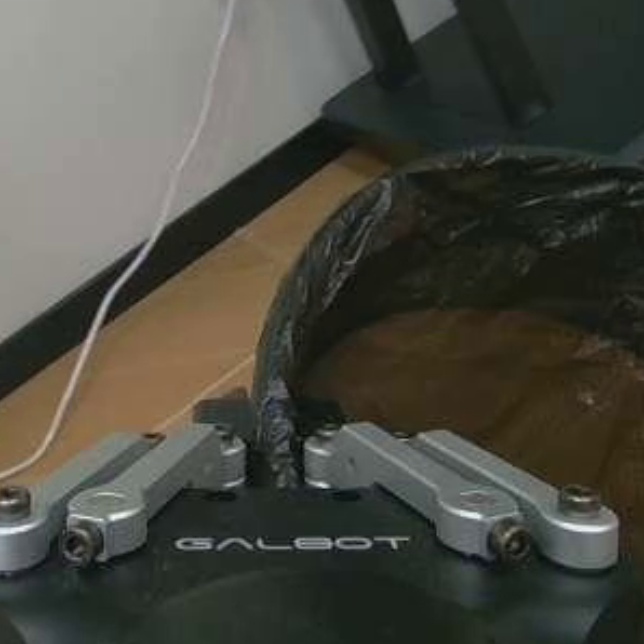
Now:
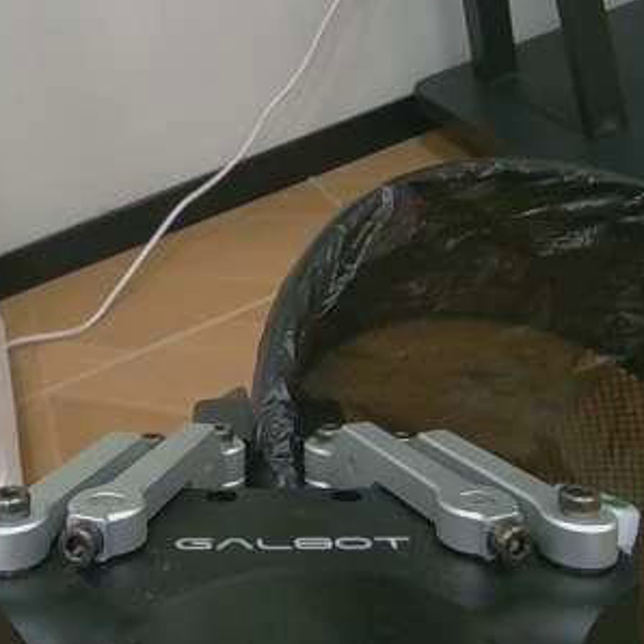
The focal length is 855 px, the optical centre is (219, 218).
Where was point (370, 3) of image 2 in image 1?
[256, 36]
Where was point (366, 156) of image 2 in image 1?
[290, 193]
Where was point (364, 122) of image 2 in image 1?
[279, 158]
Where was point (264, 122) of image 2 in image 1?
[177, 184]
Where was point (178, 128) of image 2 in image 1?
[87, 213]
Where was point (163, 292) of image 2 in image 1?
[114, 394]
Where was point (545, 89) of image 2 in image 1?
[456, 85]
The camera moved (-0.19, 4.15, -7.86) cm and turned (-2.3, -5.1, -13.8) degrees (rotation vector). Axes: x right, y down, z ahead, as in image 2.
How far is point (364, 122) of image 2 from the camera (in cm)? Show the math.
In image 1: (279, 158)
Lens distortion: small
Without the rotation = (279, 158) rotated by (2.3, 5.1, 13.8) degrees = (373, 148)
Parallax in y = 148 - 122 = 26 px
Pixels from centre = 148 - 218 = -70 px
Depth = (focal length × move down - pixels from centre × move ahead) / parallax = (855 × 4.15 - (-70) × (-7.86)) / 26 = (3548.25 - 550.2) / 26 = 2998.05 / 26 = 115.3 cm
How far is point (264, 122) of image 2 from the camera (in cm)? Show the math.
In image 1: (177, 184)
Lens distortion: small
Without the rotation = (177, 184) rotated by (2.3, 5.1, 13.8) degrees = (266, 150)
Parallax in y = 150 - 122 = 28 px
Pixels from centre = 150 - 218 = -68 px
Depth = (focal length × move down - pixels from centre × move ahead) / parallax = (855 × 4.15 - (-68) × (-7.86)) / 28 = (3548.25 - 534.48) / 28 = 3013.77 / 28 = 107.6 cm
